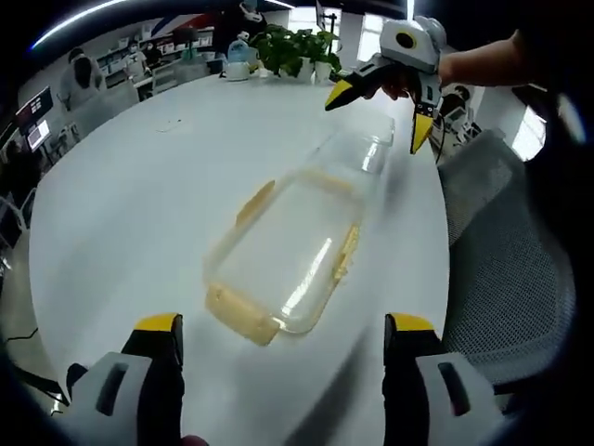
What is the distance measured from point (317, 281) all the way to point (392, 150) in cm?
32.6

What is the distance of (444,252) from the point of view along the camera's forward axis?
0.647 feet

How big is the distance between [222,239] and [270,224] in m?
0.052

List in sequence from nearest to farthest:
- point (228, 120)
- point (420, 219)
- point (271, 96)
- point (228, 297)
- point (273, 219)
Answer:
point (228, 297) → point (273, 219) → point (420, 219) → point (228, 120) → point (271, 96)

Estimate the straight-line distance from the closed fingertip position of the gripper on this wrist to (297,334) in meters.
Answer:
0.039

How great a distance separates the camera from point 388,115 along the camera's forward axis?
51.7cm

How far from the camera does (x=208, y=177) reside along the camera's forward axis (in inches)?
9.63

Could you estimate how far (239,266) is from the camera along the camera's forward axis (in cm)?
17.1

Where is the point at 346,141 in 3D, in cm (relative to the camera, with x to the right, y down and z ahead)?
(10.3, -15.6, 33.9)

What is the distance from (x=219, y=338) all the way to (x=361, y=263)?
14.6cm

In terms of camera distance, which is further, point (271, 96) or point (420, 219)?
point (271, 96)

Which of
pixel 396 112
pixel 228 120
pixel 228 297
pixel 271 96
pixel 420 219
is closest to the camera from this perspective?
pixel 228 297

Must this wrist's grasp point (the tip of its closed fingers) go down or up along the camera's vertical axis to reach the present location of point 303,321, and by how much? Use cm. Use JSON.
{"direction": "down", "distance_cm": 2.7}

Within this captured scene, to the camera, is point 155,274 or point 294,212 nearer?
point 155,274

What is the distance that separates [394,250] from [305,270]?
0.104m

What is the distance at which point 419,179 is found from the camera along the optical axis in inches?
11.48

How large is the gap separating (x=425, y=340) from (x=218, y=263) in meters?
0.169

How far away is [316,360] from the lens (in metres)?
0.125

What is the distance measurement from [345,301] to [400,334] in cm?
8.6

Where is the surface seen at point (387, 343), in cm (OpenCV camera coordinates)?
(4.9, 6.1, 7.8)

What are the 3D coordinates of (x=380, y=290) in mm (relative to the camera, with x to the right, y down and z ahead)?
(83, 62, 165)

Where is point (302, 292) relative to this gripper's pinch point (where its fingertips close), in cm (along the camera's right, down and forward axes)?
(1.1, 0.7, 3.7)

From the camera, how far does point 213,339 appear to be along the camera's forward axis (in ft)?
0.420

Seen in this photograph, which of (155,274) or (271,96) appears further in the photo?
(271,96)

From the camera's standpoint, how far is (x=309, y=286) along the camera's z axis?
0.540 feet

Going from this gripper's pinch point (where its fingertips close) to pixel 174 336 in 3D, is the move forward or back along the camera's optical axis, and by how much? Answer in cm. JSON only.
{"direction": "back", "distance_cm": 5.2}

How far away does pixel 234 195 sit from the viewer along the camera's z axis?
226 mm
